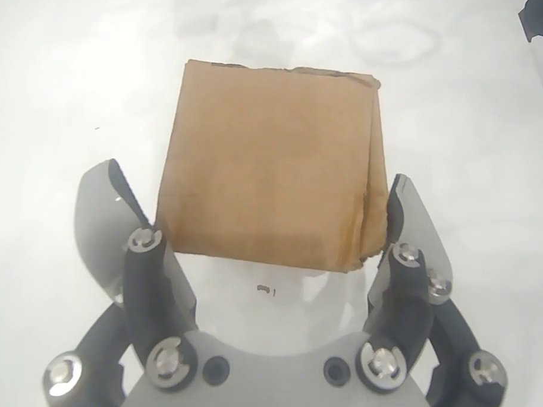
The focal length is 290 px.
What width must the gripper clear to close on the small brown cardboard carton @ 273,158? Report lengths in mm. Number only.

85

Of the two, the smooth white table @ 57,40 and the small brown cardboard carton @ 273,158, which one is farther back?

smooth white table

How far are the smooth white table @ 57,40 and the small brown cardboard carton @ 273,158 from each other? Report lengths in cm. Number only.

25.1

